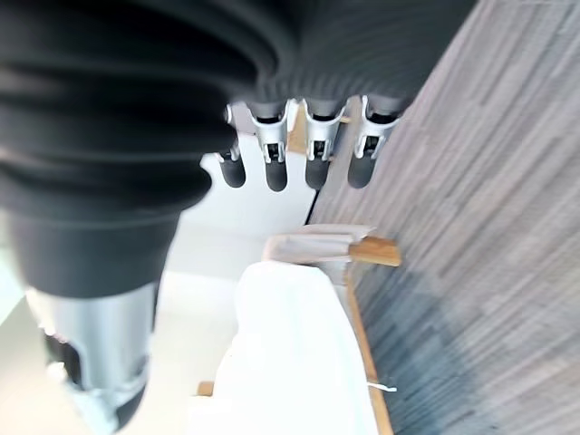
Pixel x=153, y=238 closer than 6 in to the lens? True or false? true
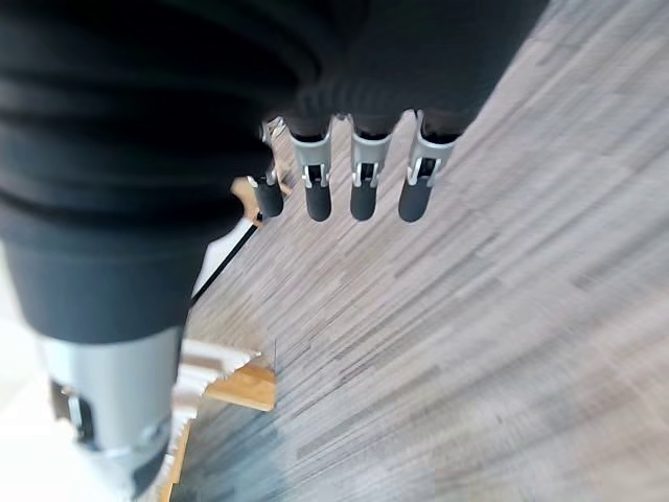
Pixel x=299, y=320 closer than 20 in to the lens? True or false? false
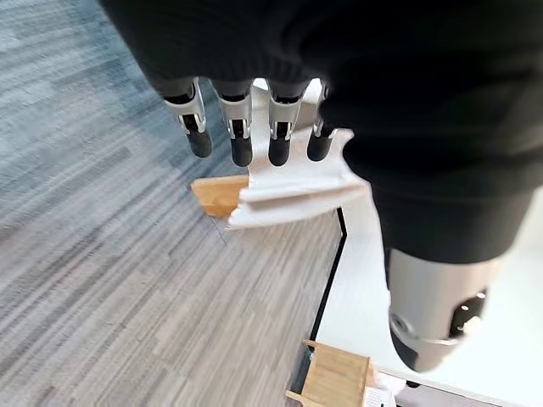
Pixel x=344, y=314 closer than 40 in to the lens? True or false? false
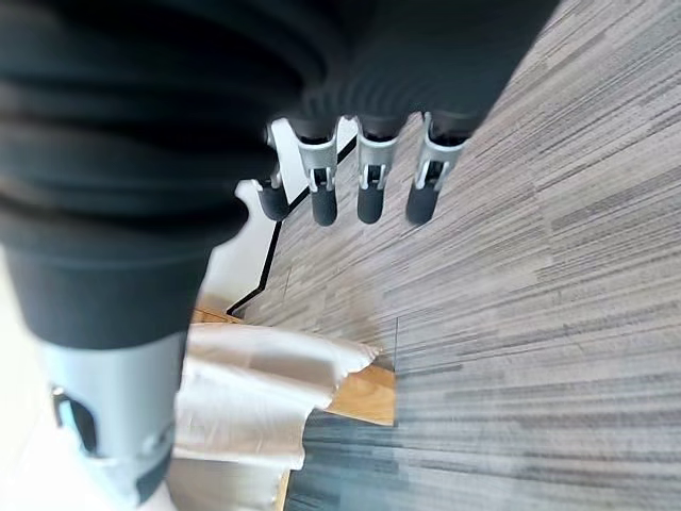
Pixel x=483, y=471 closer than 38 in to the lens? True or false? true
